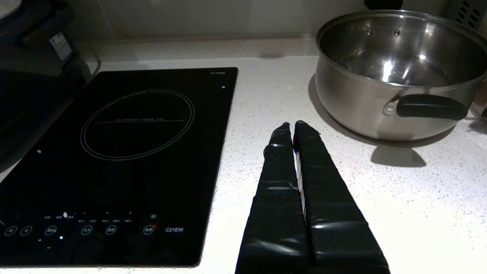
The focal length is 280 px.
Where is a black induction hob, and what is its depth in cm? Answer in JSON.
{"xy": [110, 160], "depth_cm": 38.1}
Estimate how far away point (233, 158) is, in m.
0.375
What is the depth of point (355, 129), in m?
0.379
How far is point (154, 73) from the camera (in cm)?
52.0
